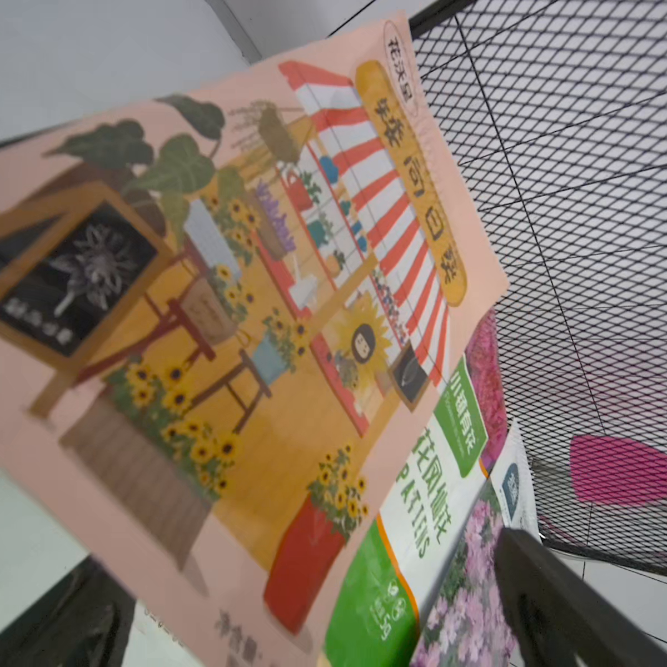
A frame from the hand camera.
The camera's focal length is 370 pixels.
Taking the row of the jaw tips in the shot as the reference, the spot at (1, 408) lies above it.
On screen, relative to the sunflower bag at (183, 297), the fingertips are lower.
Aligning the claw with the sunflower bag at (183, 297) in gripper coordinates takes 2.3 centimetres to the left and 5.9 centimetres up.
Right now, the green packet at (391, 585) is 5.4 centimetres from the gripper tips.
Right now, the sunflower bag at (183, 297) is 6.4 centimetres from the gripper tips.
